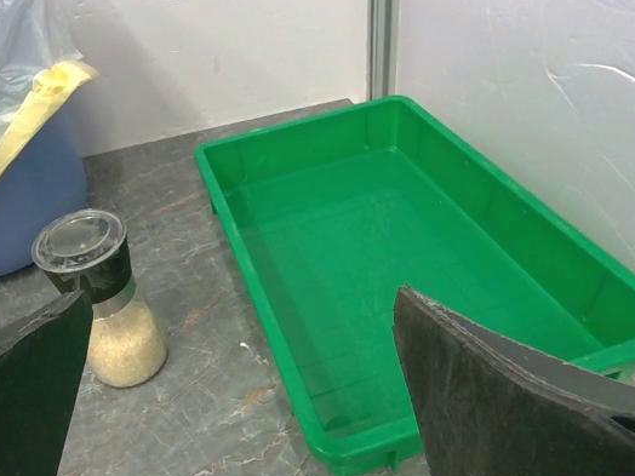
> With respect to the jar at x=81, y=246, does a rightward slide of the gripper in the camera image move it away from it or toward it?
away from it
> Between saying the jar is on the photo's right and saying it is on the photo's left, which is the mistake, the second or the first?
the first
